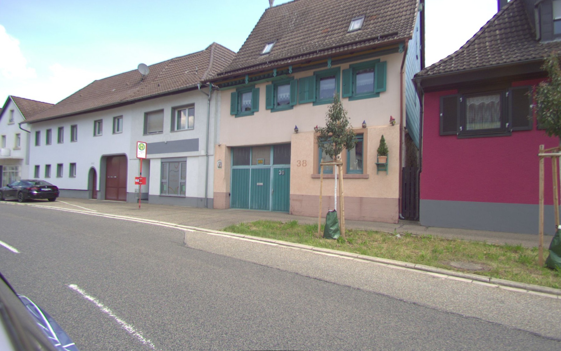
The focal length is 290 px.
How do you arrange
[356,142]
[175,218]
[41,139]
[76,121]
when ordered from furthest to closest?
[41,139], [76,121], [175,218], [356,142]

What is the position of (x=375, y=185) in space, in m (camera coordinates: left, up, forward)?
(-3.40, -0.38, 10.03)

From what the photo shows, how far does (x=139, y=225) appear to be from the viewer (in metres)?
9.26

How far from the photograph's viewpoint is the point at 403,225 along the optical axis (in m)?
8.99

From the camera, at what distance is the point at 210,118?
1439 cm

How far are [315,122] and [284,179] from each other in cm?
273

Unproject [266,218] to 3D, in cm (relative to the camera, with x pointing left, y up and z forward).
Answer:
(35, -150, 1025)

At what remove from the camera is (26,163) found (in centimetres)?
2564

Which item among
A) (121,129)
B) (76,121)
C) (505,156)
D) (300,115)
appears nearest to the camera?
(505,156)

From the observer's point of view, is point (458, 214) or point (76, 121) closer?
point (458, 214)

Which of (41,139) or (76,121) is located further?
(41,139)

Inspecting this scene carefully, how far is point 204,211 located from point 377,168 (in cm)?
728

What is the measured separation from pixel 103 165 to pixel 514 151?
21845 millimetres

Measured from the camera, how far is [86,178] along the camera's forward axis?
67.8 feet

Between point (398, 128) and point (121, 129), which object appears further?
point (121, 129)

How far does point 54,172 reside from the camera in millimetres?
22984

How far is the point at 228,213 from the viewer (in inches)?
471

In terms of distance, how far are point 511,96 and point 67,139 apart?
26.3 m

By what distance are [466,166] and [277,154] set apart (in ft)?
22.8

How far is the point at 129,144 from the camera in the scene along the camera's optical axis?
59.0 feet

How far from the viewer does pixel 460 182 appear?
8.65m

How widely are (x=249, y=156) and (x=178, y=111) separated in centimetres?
573

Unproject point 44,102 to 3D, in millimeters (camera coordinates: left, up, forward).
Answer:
(23107, 6937, 29058)
